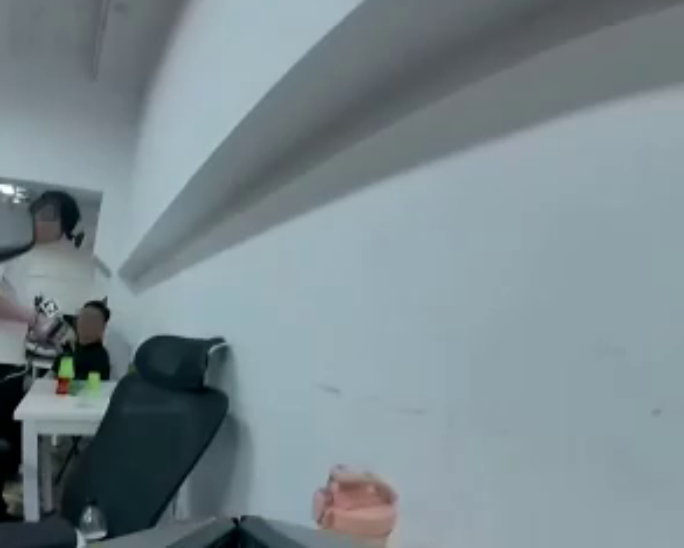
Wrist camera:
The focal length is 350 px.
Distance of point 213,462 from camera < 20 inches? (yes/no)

No

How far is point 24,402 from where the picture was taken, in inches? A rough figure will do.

Approximately 32 inches.

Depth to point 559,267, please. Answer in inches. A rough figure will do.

14 inches, roughly.

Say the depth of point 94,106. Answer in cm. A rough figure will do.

228 centimeters or so.

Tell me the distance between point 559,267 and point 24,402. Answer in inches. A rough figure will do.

Roughly 56 inches in a straight line.

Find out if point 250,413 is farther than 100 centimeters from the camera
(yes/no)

No

